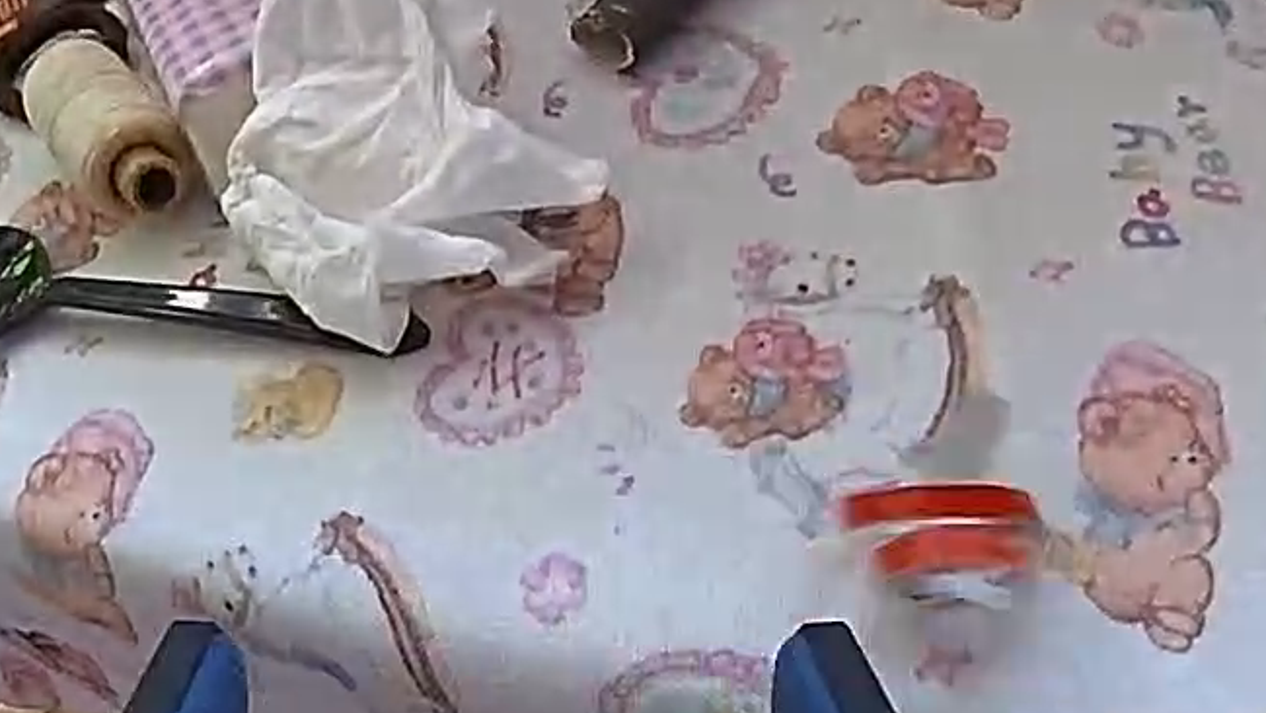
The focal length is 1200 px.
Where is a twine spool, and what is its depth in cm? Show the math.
Pixel: (96, 110)
Edges: (62, 171), (150, 82)
Apparent span = sqrt((150 - 62)^2 + (171 - 82)^2) = 125 px
Actual span: about 2.4 cm
Depth = focal length * actual span / apparent span = 1200 * 2.4 / 125 = 23.0 cm
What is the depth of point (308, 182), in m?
0.20
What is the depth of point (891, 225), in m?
0.19
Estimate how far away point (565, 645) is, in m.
0.15
